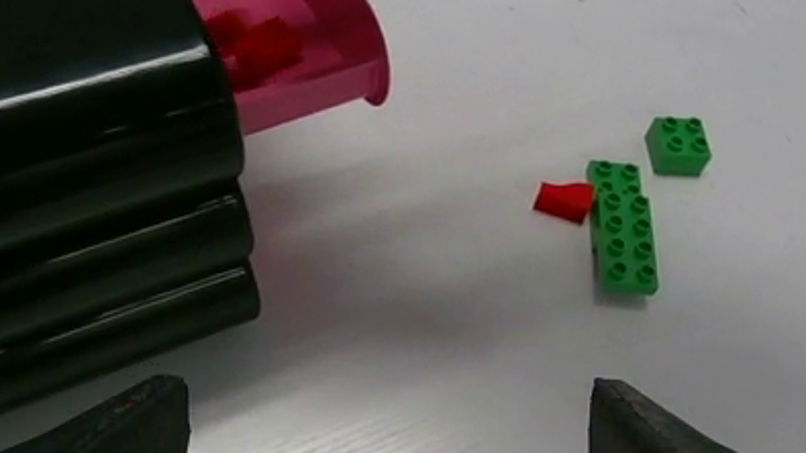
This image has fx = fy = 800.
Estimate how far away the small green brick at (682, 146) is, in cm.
48.5
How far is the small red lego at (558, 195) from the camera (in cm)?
47.1
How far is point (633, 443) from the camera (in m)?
0.117
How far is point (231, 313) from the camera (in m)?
0.389
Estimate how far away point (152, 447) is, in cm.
13.1
